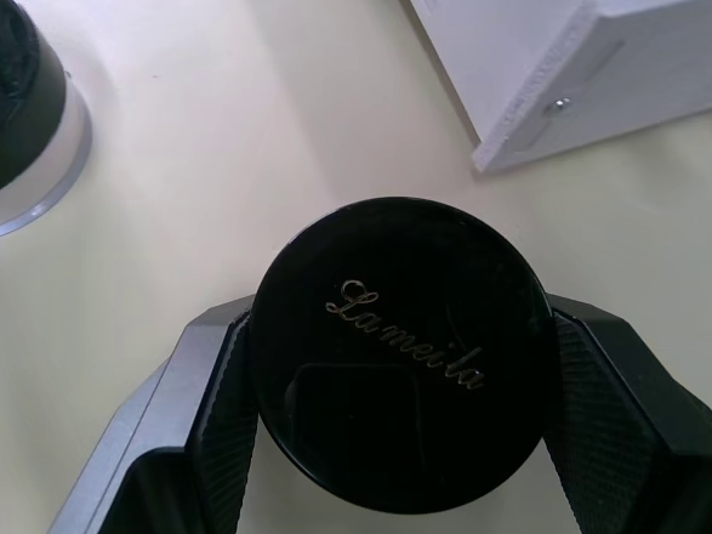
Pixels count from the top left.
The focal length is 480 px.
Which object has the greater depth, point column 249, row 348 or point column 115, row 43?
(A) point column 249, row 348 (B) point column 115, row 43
B
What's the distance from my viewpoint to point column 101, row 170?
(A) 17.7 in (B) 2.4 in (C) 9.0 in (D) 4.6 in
D
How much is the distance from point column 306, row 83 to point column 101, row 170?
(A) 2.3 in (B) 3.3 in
A
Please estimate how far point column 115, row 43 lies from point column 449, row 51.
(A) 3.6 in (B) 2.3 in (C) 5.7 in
A
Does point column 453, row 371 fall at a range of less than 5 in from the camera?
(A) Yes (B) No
A
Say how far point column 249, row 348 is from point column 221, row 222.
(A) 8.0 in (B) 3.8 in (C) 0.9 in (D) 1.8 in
D
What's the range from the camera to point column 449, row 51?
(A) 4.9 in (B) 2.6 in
A
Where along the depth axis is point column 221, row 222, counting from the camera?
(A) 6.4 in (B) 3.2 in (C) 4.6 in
C
